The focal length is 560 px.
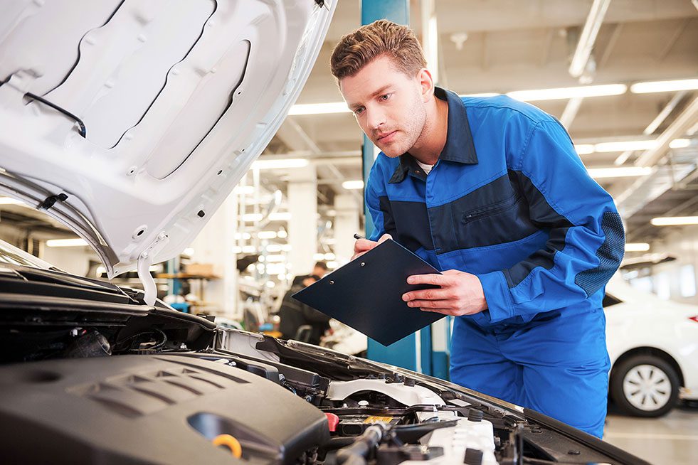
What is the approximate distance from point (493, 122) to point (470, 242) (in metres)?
0.35

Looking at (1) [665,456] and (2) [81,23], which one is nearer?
(2) [81,23]

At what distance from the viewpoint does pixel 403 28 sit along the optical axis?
161 centimetres

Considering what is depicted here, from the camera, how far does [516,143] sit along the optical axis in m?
1.55

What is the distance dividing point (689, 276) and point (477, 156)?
17.6m

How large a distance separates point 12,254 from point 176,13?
676 millimetres

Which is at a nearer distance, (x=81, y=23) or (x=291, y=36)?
(x=81, y=23)

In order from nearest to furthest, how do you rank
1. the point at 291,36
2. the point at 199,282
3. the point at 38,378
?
1. the point at 38,378
2. the point at 291,36
3. the point at 199,282

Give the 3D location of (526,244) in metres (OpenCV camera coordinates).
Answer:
(0.50, 0.03, 1.60)

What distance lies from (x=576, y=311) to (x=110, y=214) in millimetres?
1224

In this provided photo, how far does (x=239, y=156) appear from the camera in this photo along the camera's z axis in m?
1.57

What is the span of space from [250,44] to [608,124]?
982cm

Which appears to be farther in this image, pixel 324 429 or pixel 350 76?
pixel 350 76

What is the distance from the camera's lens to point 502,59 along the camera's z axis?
762 centimetres

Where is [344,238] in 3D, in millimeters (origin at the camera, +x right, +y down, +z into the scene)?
(-113, 160, 14930)

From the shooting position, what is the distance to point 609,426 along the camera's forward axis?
14.3 feet

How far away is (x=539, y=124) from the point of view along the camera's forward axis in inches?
60.4

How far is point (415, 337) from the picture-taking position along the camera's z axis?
259cm

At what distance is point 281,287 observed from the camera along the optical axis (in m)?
11.6

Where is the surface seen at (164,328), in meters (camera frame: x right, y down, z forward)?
(-0.46, 0.24, 1.40)

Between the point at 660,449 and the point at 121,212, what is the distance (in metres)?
3.75

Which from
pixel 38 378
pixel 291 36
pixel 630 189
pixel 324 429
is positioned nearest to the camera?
pixel 38 378

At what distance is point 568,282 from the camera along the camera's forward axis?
1.39 meters
